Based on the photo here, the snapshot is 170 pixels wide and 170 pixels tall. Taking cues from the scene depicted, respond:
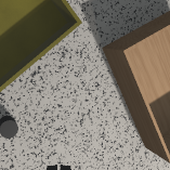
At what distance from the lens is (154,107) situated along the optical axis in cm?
44.0

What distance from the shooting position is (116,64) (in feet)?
1.254

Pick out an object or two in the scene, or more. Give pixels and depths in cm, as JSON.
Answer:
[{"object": "cap", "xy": [8, 127], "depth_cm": 34.6}]

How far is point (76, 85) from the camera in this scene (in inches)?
15.40

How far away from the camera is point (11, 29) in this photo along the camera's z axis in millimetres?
343
